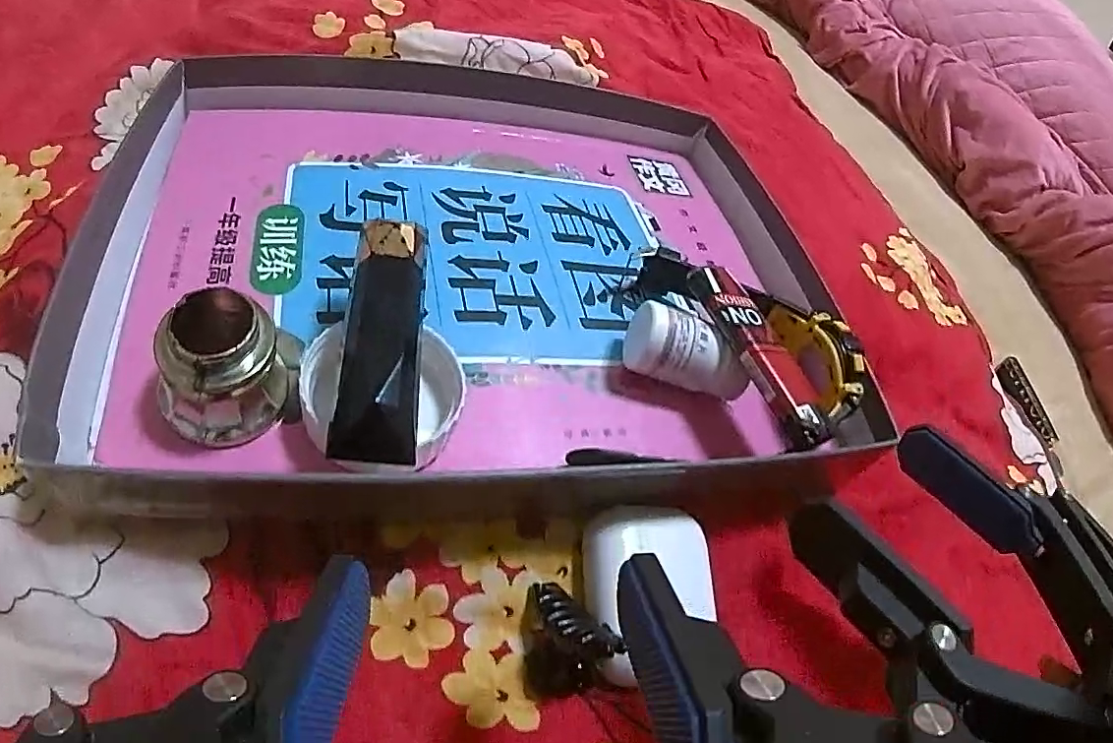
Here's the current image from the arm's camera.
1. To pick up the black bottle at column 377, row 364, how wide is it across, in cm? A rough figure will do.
It's about 2 cm across.
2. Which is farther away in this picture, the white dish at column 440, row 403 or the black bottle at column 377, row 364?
The white dish lies farther out.
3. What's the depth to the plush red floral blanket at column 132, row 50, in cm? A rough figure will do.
About 27 cm from the camera.
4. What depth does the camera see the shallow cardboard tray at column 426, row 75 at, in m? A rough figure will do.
Estimated at 0.27 m.
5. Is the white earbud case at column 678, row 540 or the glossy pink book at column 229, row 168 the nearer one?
The white earbud case sits closer.
